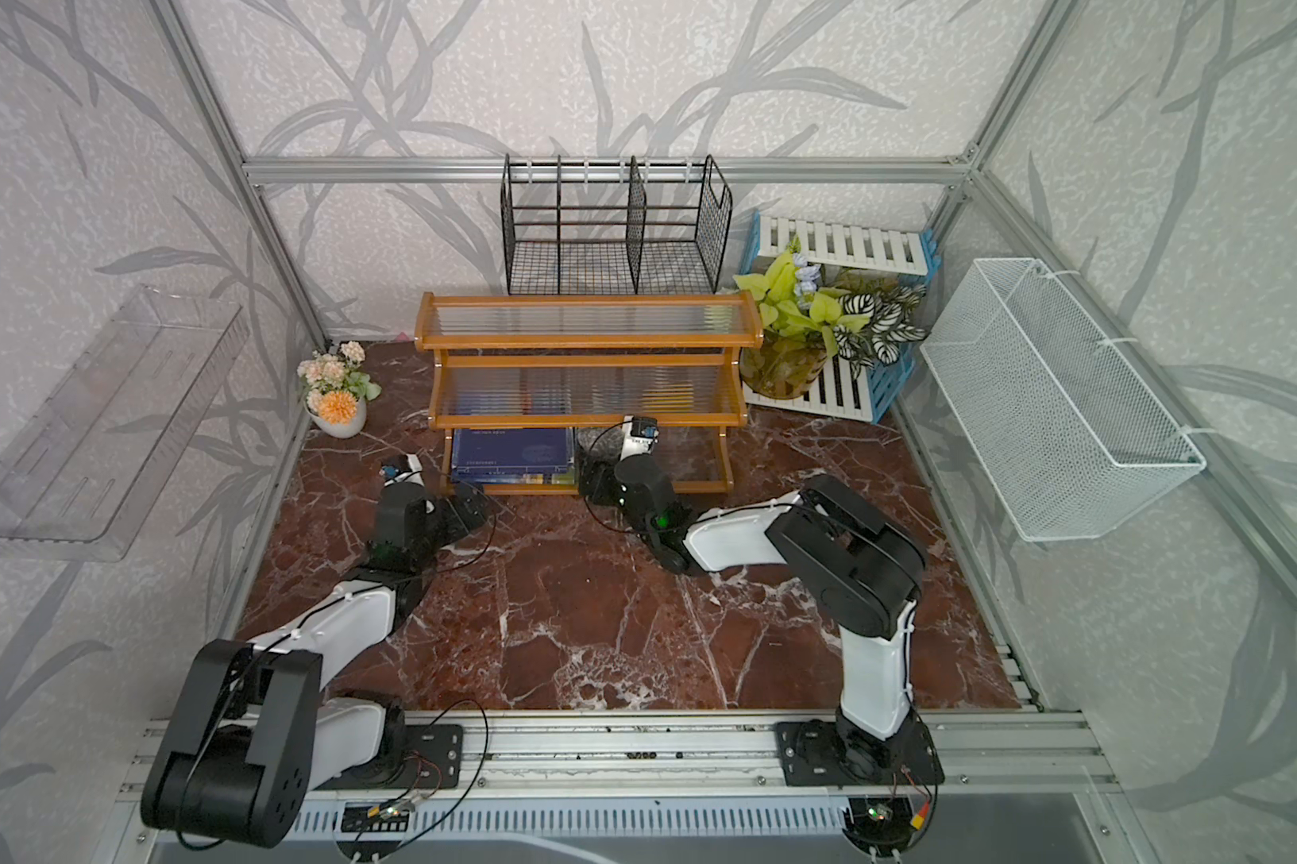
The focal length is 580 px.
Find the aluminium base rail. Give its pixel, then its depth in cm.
(1026, 748), 77.1 cm
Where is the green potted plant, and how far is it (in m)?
(789, 355), 1.073 m
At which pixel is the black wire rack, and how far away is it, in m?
(572, 225), 1.071 m
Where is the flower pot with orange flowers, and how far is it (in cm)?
(337, 395), 99.7 cm
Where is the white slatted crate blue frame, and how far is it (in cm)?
(842, 253), 98.7 cm
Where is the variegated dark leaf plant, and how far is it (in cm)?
(887, 304), 91.3 cm
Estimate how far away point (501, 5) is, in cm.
80.0
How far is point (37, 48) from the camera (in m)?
0.623
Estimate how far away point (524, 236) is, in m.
1.086
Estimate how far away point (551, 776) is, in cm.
73.9
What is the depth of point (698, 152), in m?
0.962
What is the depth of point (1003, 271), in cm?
82.4
